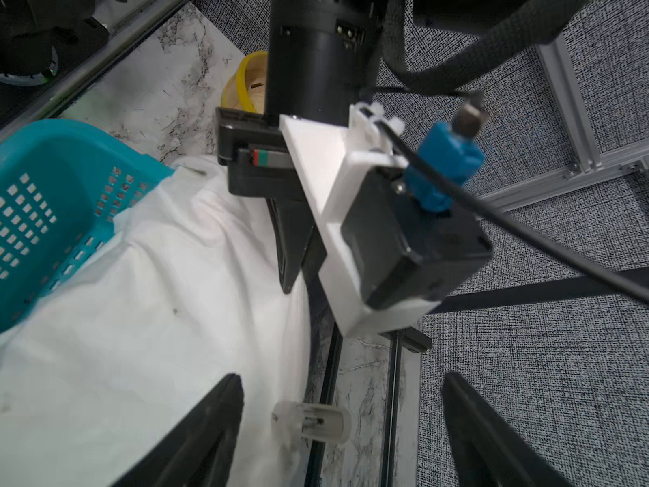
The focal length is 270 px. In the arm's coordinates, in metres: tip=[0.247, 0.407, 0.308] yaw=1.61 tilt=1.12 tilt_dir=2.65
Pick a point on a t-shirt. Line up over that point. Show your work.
T-shirt: pixel (155, 315)
Where the gripper would land: (249, 383)
Gap right in the image ≈ -0.041 m
Gap up in the image ≈ 0.031 m
Image right, in the arm's axes = (cos(yaw), sin(yaw)) = (cos(1.61), sin(1.61)) = (-0.039, 0.999)
Image up, in the arm's axes = (-sin(yaw), cos(yaw)) = (-0.999, -0.039)
Move = gap right × image right + gap up × image up = -0.041 × (-0.039, 0.999) + 0.031 × (-0.999, -0.039) = (-0.029, -0.042) m
New position = tip + move = (0.247, 0.407) + (-0.029, -0.042) = (0.218, 0.365) m
Length of the move = √((-0.029)² + (-0.042)²) = 0.051 m
Lined up to begin with (within 0.02 m)? 0.051 ≥ 0.02, so no
